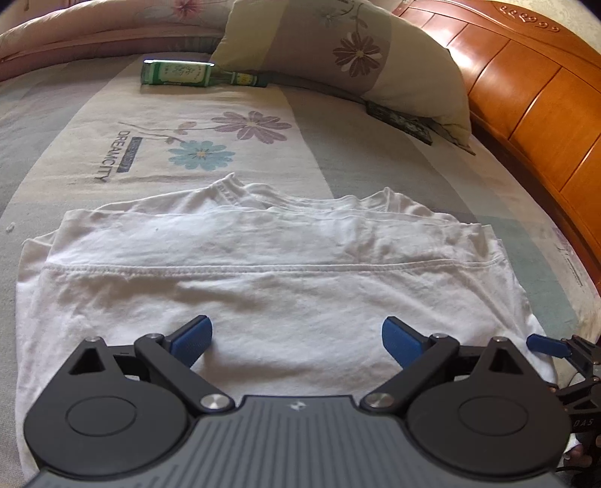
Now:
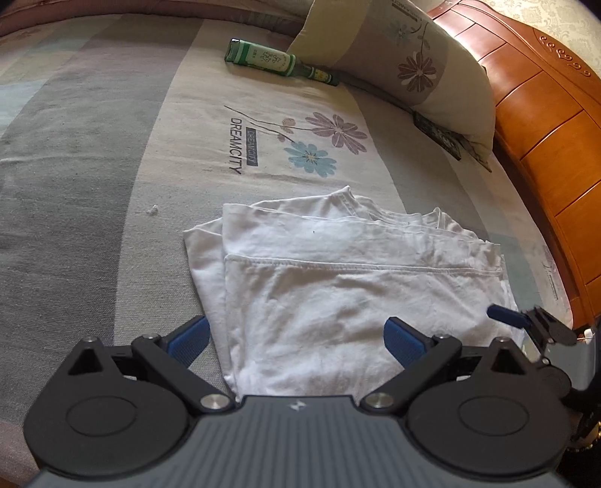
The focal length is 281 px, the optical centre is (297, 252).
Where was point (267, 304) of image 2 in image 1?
[72, 320]
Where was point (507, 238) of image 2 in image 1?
[505, 221]
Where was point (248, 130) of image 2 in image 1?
[134, 139]
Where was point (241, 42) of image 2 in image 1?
[154, 61]
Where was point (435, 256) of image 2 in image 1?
[378, 248]
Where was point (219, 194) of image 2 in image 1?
[72, 204]
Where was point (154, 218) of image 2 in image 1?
[9, 235]
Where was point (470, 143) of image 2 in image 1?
[443, 127]
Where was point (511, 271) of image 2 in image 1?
[516, 258]
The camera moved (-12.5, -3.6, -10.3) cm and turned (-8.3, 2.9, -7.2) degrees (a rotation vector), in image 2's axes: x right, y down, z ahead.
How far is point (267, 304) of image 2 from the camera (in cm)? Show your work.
Match in image 1: (72, 320)
Lens distortion: too large to triangulate
Depth by eye ≈ 22.7 cm
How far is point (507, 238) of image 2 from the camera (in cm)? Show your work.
Match in image 1: (505, 221)
Lens distortion: too large to triangulate
Depth by eye ≈ 51.4 cm
